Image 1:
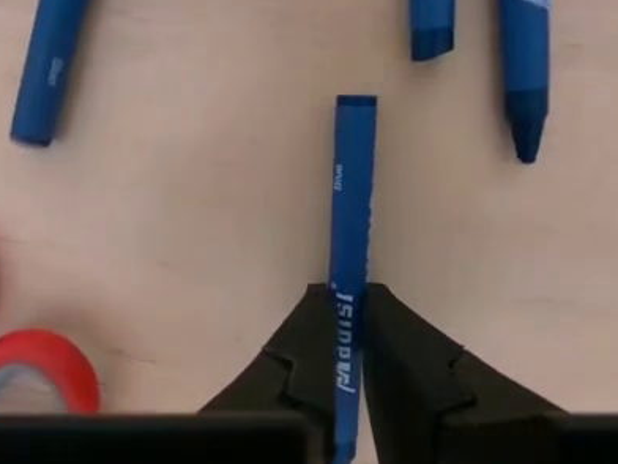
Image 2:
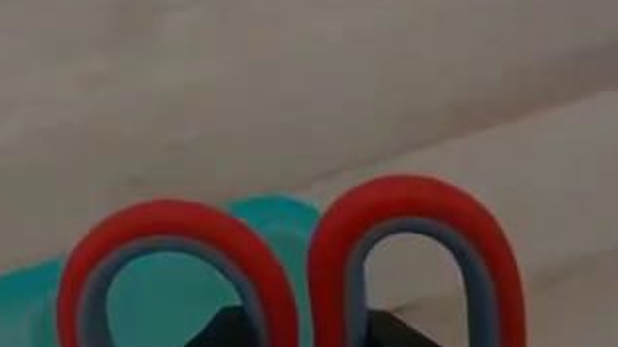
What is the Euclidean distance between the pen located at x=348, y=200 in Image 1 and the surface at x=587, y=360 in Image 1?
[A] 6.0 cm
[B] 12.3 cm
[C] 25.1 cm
A

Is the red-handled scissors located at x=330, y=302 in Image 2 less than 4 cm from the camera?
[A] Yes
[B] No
B

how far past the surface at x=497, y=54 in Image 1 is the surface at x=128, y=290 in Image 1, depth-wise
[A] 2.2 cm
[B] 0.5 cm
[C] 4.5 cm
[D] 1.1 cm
A

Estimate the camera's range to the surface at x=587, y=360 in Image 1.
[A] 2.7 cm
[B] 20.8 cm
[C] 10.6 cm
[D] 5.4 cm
C

